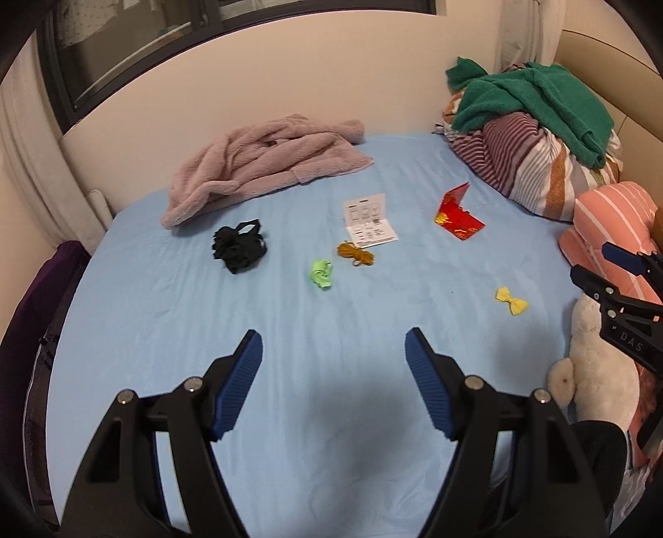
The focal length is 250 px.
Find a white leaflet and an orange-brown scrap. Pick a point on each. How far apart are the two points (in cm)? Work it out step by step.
White leaflet: pixel (369, 219), depth ≈ 51.9 cm
Orange-brown scrap: pixel (355, 253), depth ≈ 45.7 cm
Gap across the image ≈ 8.3 cm
Depth gap = 51.9 - 45.7 = 6.2 cm
Straight-line distance = sqrt(gap across the image^2 + depth gap^2) = sqrt(8.3^2 + 6.2^2) = 10.4 cm
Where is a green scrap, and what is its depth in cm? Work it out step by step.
Location: (321, 273)
Opposite edges: (320, 259), (320, 288)
Span in the image = 288 - 259 = 29 px
Actual span ≈ 5.0 cm
Distance from the camera = focal length * actual span / span in the image = 250 * 5.0 / 29 = 43.1 cm
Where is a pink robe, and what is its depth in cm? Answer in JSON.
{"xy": [257, 159], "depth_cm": 62.9}
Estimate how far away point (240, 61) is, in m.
0.555
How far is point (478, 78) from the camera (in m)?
0.586
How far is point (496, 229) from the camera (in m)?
0.472
